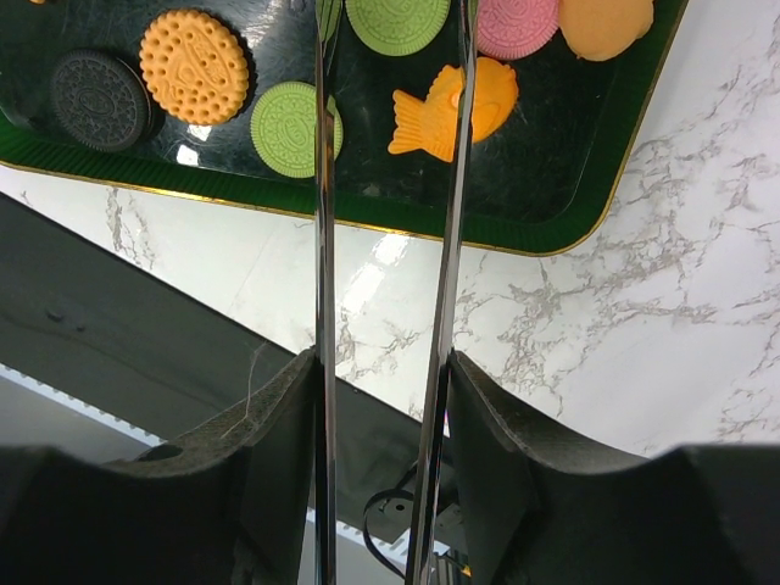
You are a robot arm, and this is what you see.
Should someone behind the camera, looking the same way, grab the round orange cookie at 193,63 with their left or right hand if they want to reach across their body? Right.
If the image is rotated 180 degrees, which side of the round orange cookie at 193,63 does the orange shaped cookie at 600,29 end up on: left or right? Left.
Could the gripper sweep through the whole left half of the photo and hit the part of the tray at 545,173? No.
